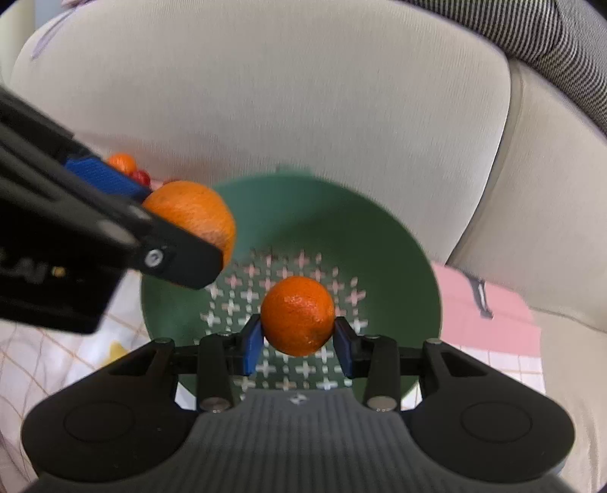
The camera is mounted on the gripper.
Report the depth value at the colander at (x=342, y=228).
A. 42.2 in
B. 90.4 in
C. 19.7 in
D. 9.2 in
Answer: D
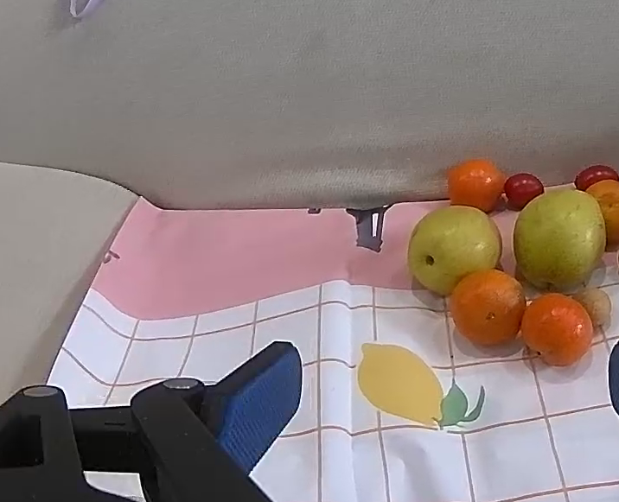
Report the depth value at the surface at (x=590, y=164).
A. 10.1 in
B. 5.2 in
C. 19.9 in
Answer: C
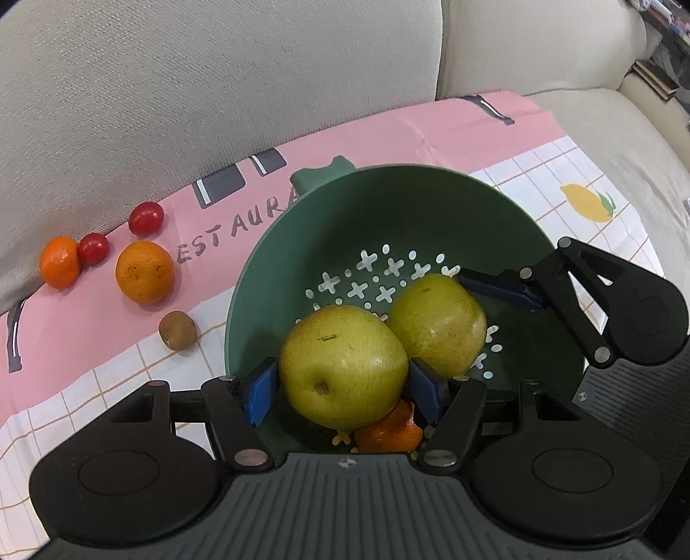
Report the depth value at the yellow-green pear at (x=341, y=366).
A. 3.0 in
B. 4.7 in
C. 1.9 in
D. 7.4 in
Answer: B
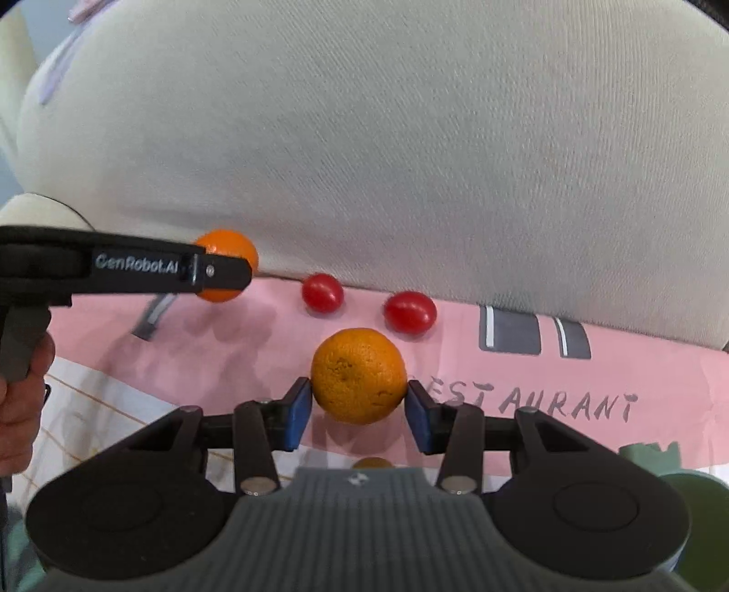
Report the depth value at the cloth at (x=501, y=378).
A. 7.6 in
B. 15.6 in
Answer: A
